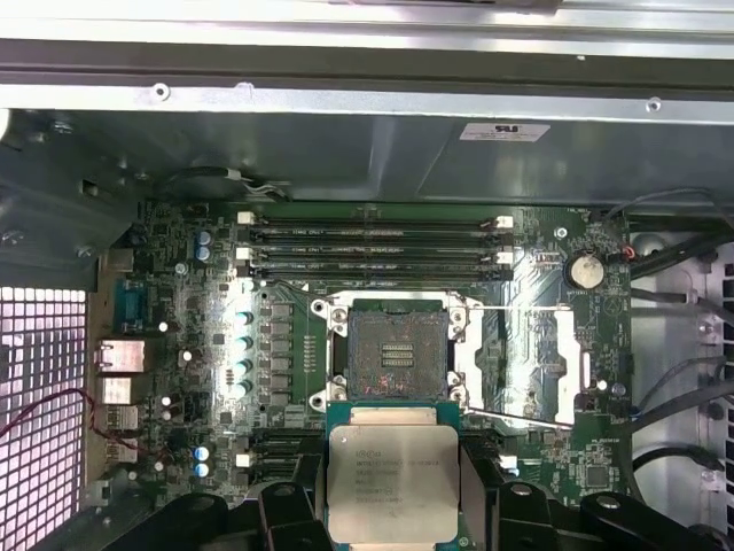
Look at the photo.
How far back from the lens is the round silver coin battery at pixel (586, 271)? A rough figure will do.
27 centimetres
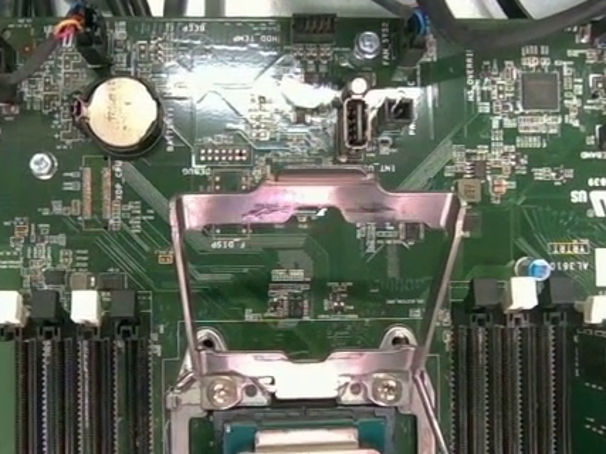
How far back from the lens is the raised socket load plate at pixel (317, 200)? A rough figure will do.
17 centimetres
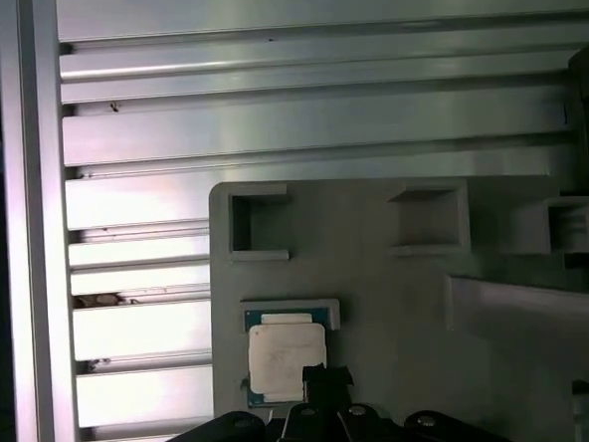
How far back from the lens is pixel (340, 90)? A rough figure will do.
25 centimetres
